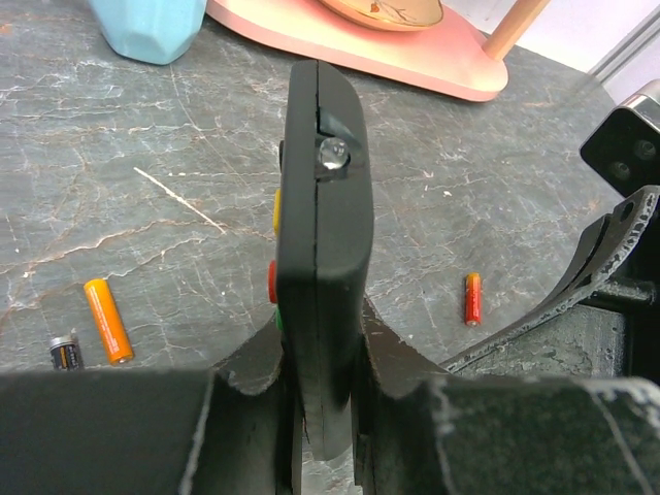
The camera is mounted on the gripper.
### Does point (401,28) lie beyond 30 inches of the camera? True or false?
false

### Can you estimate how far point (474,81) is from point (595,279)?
15.0 inches

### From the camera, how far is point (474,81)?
17.7 inches

